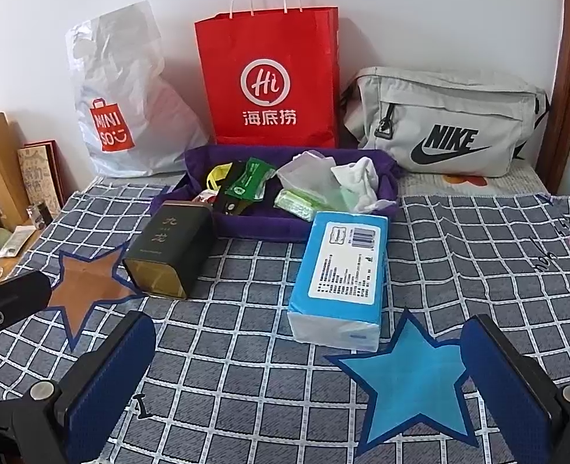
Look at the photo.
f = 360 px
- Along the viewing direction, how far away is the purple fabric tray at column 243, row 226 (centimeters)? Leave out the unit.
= 49
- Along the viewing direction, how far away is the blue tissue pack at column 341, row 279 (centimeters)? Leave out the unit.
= 36
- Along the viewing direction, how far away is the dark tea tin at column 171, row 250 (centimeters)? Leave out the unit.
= 41
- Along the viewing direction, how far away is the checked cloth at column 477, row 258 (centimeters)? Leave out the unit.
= 43
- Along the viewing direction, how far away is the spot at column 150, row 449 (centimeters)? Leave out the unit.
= 28
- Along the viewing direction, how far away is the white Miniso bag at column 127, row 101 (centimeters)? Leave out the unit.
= 53
